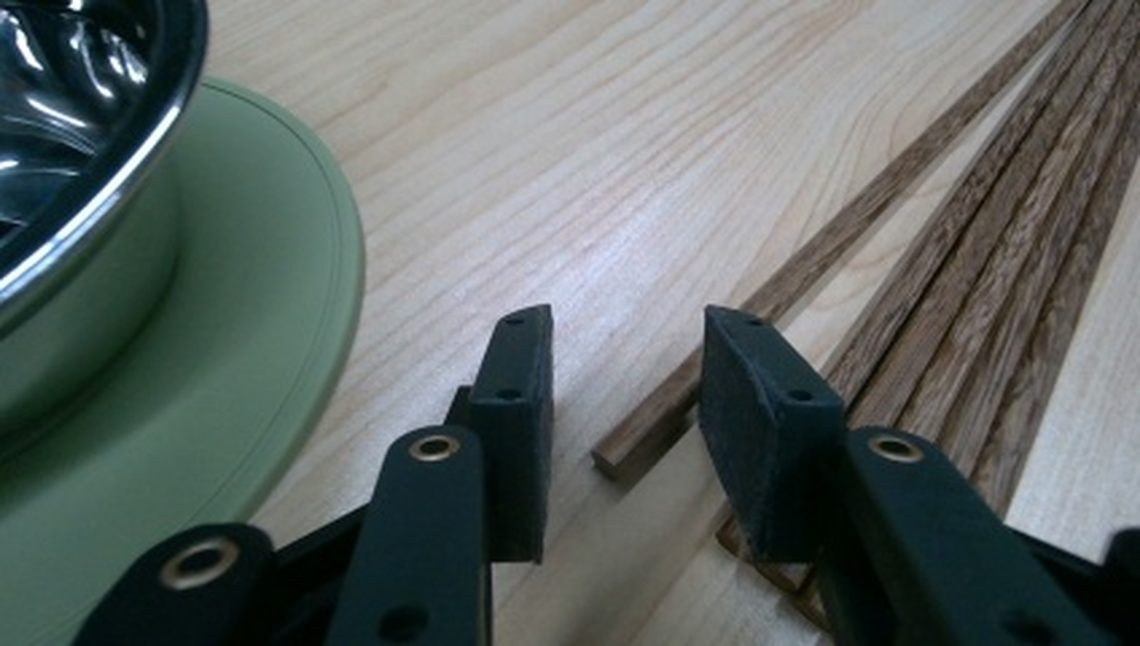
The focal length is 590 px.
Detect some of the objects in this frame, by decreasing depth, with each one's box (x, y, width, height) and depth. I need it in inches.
brown wooden stick: [895, 8, 245, 431]; 5.7 in
brown wooden stick: [831, 38, 279, 387]; 4.7 in
shiny metal bowl: [0, 0, 207, 436]; 4.5 in
green round placemat: [0, 81, 363, 562]; 4.5 in
brown wooden stick: [592, 0, 494, 479]; 4.4 in
brown wooden stick: [938, 48, 202, 426]; 4.3 in
brown wooden stick: [973, 105, 167, 409]; 4.2 in
brown wooden stick: [793, 571, 38, 62]; 3.7 in

